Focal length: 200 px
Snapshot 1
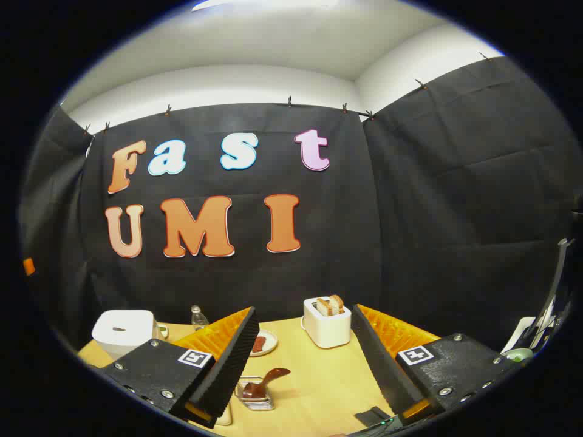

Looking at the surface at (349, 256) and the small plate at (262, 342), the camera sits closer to the small plate at (262, 342).
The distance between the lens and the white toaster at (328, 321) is 52.5 cm.
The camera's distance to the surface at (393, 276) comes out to 90.0 cm.
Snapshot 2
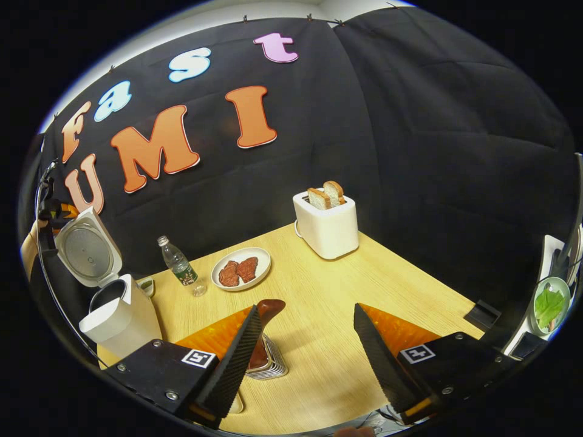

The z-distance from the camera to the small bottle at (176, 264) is 45.7 cm.
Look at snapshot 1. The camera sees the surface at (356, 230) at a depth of 101.4 cm.
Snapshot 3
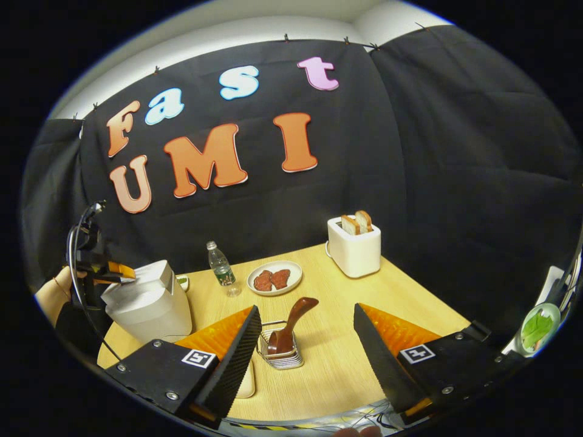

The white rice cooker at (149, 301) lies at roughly 32.2 cm from the camera.
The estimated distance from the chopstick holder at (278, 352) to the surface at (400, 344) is 29.8 cm.
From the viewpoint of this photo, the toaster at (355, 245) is 53.4 cm away.
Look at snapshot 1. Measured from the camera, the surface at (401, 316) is 78.8 cm away.
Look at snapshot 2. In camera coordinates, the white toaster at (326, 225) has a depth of 47.0 cm.
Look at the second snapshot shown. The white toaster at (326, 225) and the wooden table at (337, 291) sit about 18.2 cm from each other.
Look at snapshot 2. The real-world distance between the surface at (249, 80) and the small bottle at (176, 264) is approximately 80.8 cm.
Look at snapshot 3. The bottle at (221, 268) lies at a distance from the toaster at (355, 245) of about 41.8 cm.
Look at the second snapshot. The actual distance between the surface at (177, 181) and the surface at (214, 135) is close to 24.9 cm.
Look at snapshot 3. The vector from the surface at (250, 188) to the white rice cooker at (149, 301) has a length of 66.0 cm.
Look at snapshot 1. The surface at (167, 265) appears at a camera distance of 80.3 cm.
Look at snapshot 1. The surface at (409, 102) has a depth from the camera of 77.9 cm.
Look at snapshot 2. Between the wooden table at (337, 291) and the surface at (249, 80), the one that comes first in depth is the wooden table at (337, 291).
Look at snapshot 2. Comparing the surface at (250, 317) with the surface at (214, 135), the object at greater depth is the surface at (214, 135).
